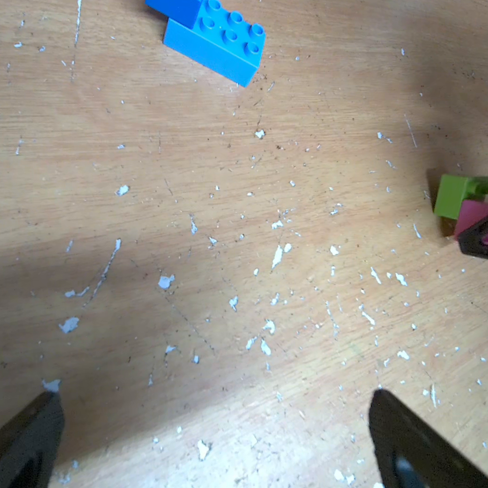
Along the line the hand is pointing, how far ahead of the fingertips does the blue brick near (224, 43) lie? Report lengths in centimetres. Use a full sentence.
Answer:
Measured along the approach axis, the fingertips are short of the blue brick near (224, 43) by 16.9 centimetres.
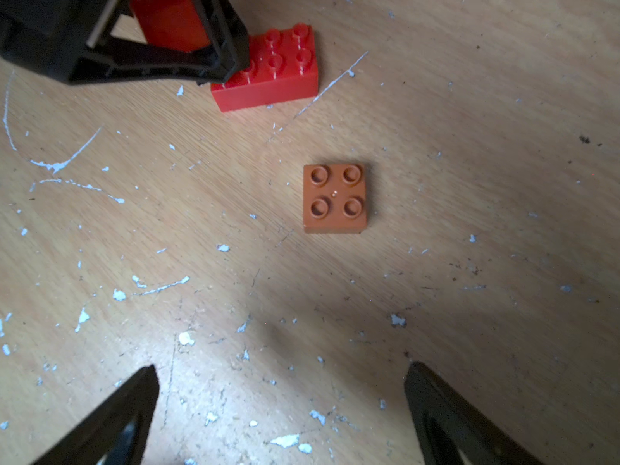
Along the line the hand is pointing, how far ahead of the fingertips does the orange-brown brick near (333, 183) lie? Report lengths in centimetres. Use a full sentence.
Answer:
Measured along the approach axis, the fingertips are short of the orange-brown brick near (333, 183) by 6.7 centimetres.
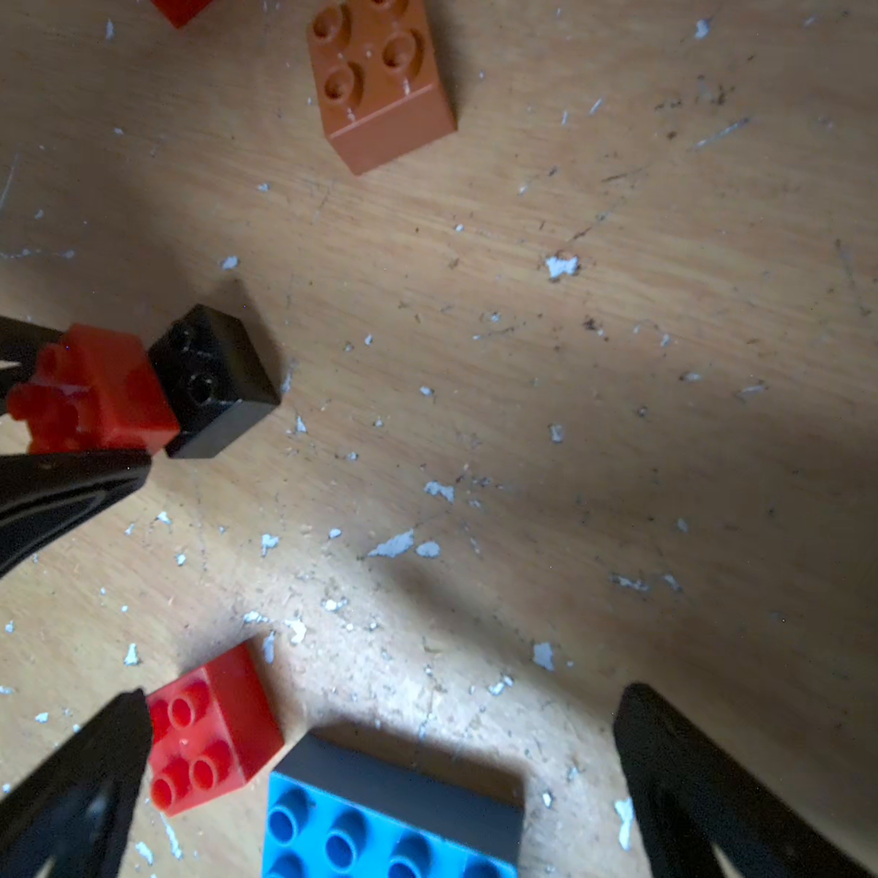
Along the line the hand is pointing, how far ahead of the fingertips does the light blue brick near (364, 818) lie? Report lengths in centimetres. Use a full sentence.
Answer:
Measured along the approach axis, the fingertips are short of the light blue brick near (364, 818) by 0.5 centimetres.
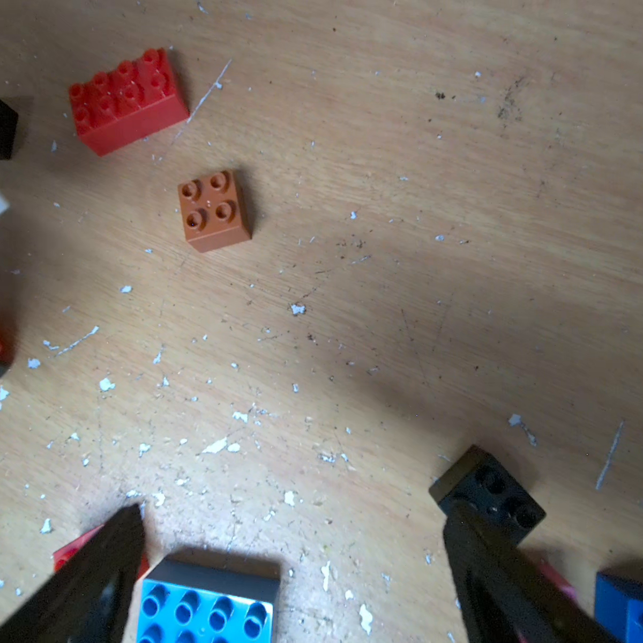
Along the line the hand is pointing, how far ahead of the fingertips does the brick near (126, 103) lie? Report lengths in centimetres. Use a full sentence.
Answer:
Measured along the approach axis, the fingertips are short of the brick near (126, 103) by 17.7 centimetres.
